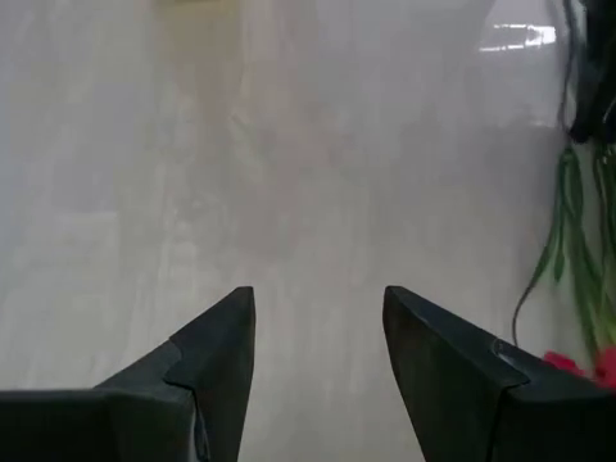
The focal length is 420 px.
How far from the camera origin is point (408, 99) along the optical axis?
0.836 feet

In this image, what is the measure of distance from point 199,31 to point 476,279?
0.223 m

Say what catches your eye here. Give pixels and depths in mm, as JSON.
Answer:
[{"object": "sprig", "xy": [615, 257], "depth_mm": 219}]

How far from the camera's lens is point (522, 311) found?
0.660ft

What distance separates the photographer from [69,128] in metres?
0.222

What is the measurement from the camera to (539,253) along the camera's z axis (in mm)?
216

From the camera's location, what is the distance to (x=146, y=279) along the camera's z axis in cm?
18.8

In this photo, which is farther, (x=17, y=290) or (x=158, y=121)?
(x=158, y=121)

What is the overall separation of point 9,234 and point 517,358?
21.7 cm

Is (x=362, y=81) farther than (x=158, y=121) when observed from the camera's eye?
Yes

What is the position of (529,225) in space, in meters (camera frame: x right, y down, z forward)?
(0.115, -0.003, 0.223)

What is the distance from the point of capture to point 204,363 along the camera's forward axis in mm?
65

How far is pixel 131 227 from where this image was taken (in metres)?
0.199

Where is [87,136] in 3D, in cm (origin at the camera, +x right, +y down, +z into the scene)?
(-12.1, -5.2, 22.1)

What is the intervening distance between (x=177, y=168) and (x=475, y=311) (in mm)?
164

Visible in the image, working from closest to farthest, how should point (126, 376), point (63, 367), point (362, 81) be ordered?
point (126, 376), point (63, 367), point (362, 81)

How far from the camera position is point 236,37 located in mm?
266

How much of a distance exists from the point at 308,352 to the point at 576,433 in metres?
0.143
